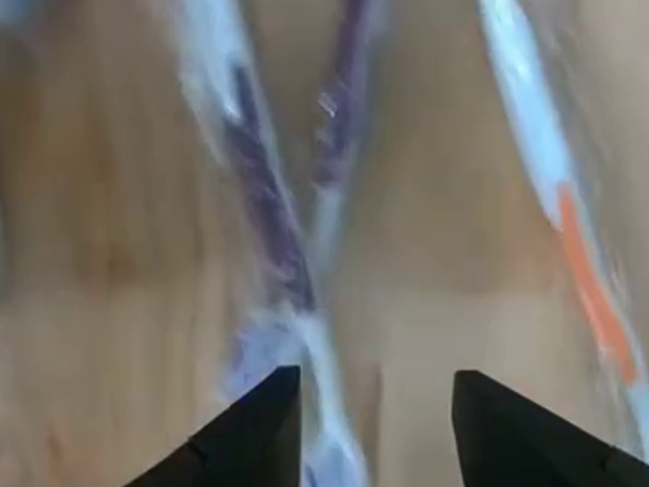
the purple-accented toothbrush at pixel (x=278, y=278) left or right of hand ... Left
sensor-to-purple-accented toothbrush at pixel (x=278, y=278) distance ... 17 centimetres
